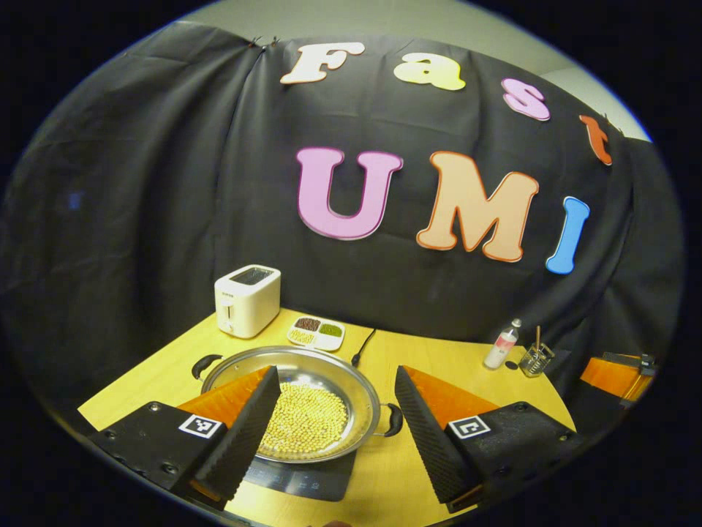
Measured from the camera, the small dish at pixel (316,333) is 616 mm away.
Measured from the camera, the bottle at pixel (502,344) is 509 mm away.
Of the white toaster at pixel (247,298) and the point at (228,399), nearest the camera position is the point at (228,399).
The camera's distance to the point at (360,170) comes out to 584 mm.
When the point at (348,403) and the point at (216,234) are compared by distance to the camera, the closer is the point at (348,403).
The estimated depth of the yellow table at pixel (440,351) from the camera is 626 mm.
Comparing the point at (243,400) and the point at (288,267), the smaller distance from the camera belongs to the point at (243,400).
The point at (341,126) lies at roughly 554 mm from the camera.
